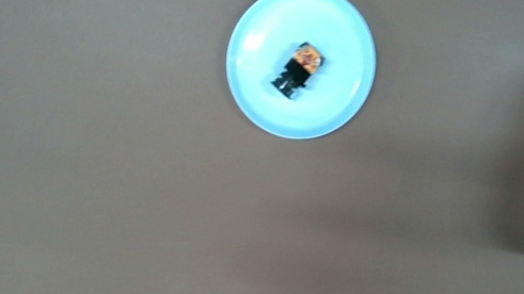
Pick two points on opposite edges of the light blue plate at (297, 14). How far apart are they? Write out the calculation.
Actual span ≈ 18.9 cm
Opposite edges: (226, 62), (375, 62)
Span in the image = 375 - 226 = 149 px
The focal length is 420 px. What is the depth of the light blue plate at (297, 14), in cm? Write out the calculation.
Depth = focal length × actual span / span in the image = 420 × 18.9 / 149 = 53.3 cm
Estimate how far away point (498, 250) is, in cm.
60.0
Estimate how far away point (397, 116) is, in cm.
55.4
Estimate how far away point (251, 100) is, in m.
0.547
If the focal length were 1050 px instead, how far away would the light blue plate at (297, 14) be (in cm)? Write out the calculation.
Depth = focal length × actual span / span in the image = 1050 × 18.9 / 149 = 133.2 cm
